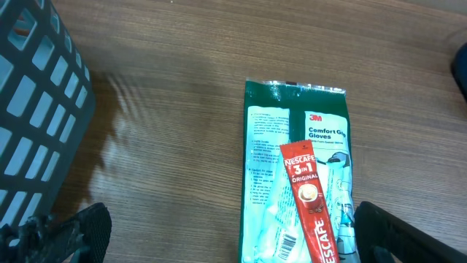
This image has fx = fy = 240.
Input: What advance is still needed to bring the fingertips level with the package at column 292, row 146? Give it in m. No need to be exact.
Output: 0.14 m.
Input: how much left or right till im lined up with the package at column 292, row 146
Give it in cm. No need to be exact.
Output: Right by 6 cm.
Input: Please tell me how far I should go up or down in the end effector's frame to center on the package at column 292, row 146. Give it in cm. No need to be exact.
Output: Down by 5 cm.
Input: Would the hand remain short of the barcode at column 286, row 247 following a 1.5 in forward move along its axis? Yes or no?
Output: Yes.
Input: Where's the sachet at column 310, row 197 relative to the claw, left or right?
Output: Right.
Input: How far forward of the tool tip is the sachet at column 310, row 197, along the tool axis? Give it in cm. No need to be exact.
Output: 10 cm.
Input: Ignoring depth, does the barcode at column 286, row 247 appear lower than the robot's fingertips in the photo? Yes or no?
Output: Yes.
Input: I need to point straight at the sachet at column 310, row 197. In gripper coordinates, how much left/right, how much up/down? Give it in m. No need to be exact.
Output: Right by 0.07 m and down by 0.08 m.
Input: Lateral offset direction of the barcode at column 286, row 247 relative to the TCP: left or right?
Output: Right.
